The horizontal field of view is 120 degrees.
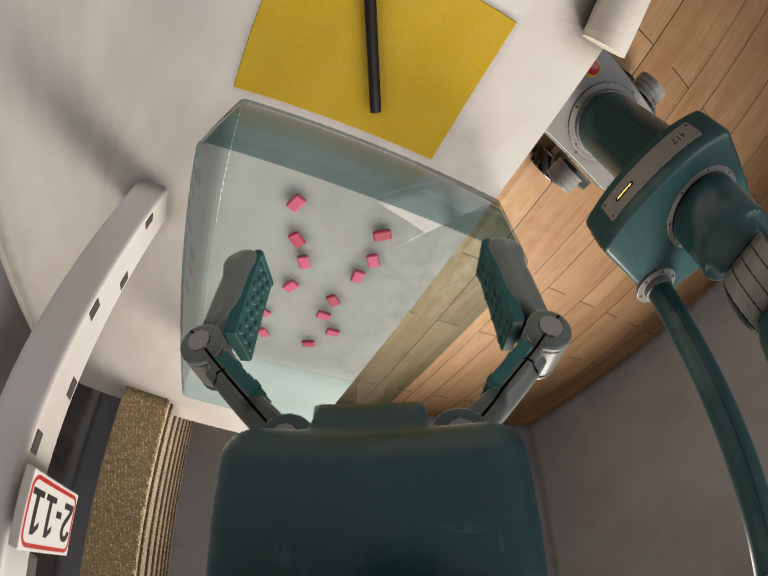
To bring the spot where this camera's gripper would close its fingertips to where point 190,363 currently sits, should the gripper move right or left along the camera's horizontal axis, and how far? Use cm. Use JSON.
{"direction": "left", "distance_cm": 4.6}

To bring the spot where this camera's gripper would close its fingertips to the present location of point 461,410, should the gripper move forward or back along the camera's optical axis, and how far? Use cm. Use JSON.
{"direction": "back", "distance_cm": 4.7}

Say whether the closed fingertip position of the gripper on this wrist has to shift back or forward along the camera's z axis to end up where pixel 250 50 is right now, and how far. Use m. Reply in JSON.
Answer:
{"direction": "forward", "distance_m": 0.231}

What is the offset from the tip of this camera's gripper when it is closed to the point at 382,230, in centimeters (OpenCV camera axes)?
(0.1, -7.8, 43.0)

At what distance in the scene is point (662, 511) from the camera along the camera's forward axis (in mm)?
1638

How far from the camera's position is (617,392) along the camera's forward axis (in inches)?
94.02

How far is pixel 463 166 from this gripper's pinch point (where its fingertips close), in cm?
41.5

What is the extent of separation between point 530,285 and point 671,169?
1.613 feet

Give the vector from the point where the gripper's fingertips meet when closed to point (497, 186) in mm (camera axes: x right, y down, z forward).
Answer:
(171, -140, 388)

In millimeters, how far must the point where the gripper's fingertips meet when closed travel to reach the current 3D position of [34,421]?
357

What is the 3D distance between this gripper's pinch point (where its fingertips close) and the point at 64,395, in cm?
38.7

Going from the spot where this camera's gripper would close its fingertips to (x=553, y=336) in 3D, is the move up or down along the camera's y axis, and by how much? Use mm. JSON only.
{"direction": "down", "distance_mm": 22}

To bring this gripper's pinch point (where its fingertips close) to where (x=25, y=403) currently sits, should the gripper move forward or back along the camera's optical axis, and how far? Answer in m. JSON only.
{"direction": "forward", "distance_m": 0.092}

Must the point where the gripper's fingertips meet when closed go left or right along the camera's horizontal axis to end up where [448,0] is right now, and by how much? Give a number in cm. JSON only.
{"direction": "right", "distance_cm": 7.6}

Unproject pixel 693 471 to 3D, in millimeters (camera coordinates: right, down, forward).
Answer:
(2020, 1198, 1560)

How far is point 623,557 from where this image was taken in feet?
5.654

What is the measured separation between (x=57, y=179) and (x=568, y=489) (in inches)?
136.89

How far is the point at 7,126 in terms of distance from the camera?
33.9cm

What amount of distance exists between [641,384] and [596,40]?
2.732 metres

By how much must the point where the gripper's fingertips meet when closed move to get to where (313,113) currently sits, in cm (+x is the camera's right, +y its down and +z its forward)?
(-8.6, -21.2, 30.2)
